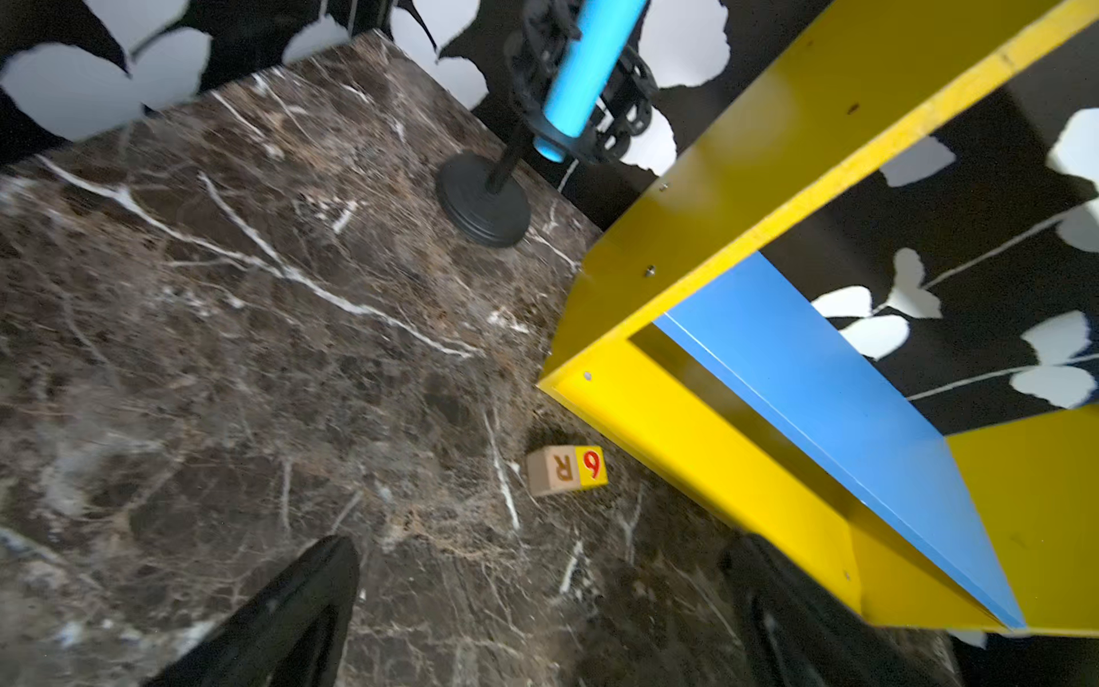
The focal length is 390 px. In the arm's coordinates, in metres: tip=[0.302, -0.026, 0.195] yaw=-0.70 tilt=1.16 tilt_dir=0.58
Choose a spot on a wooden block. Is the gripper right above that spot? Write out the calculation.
Wooden block: at (562, 468)
Going straight down, the gripper lands at: (365, 588)
Error right in the image ~ 0.119 m
Error up in the image ~ 0.074 m
Image right, in the arm's axes = (cos(yaw), sin(yaw)) = (cos(-0.70), sin(-0.70)) = (0.765, -0.644)
Image up, in the arm's axes = (-sin(yaw), cos(yaw)) = (0.644, 0.765)
Move = error right * image right + error up * image up = 0.119 * (0.765, -0.644) + 0.074 * (0.644, 0.765) = (0.139, -0.020) m
Goal = tip + move = (0.302, -0.026) + (0.139, -0.020) = (0.441, -0.046) m
Distance to move = sqrt(0.139**2 + (-0.020)**2) = 0.140 m
Lined up (within 0.02 m)? 0.140 >= 0.02, so no
